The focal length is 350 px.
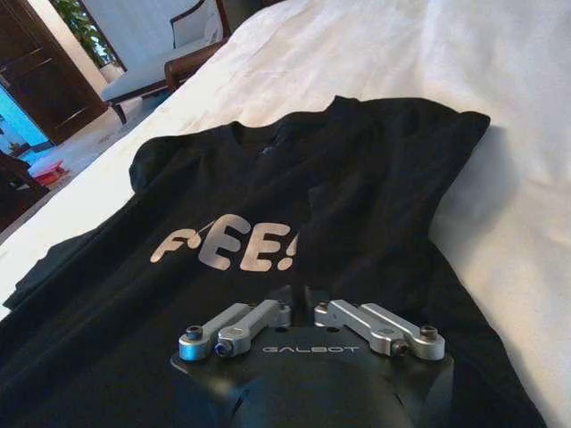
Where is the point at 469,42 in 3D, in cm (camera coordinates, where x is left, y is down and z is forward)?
(-23.6, -22.0, 43.6)

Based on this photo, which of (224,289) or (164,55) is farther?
(164,55)

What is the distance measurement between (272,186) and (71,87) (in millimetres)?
5072

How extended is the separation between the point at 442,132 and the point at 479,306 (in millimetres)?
160

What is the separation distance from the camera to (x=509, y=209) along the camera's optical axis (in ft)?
0.82

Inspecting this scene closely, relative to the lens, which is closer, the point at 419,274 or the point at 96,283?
the point at 419,274

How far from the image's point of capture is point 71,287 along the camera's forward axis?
13.61 inches

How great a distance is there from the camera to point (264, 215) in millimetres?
343

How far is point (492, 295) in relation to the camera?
0.20 m

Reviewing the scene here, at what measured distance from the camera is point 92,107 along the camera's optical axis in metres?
4.58

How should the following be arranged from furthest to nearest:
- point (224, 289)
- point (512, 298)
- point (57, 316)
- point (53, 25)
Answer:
1. point (53, 25)
2. point (57, 316)
3. point (224, 289)
4. point (512, 298)

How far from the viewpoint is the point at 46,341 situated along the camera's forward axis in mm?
320

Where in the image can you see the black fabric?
(268, 195)

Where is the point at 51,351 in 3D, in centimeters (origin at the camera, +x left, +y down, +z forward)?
(18.3, 10.7, 27.6)

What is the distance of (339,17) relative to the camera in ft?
2.58

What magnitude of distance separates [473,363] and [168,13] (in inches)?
162.28

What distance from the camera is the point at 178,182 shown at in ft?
1.45

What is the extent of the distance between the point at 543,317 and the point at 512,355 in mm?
26
